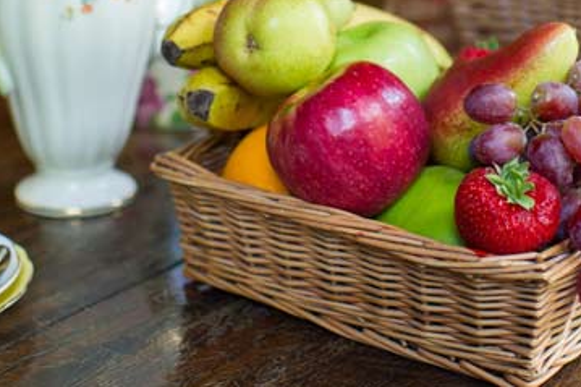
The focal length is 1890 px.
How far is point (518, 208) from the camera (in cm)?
91.0
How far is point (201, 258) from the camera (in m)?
1.040
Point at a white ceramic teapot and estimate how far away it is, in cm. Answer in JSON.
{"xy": [70, 31], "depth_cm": 111.9}
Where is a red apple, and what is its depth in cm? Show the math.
Location: (350, 140)
Opposite edges: (272, 162), (424, 119)
Apparent size = sqrt((424 - 272)**2 + (162 - 119)**2) = 158 px
True size ~ 8.0 cm
Distance = focal length * true size / apparent size = 1890 * 8.0 / 158 = 95.7 cm
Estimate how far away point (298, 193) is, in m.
0.973
